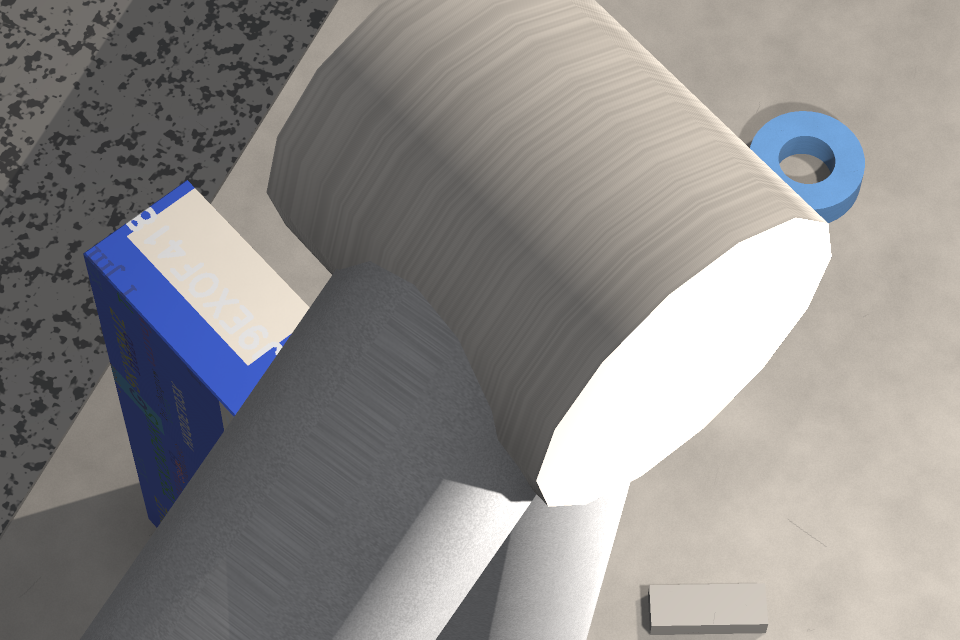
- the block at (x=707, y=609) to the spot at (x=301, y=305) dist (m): 0.33
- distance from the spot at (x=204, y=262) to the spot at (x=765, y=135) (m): 0.45
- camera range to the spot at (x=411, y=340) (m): 0.71
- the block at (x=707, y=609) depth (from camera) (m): 1.39
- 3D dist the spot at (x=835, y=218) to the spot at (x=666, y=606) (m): 0.26
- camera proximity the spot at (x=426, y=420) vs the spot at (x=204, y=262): spot at (x=426, y=420)
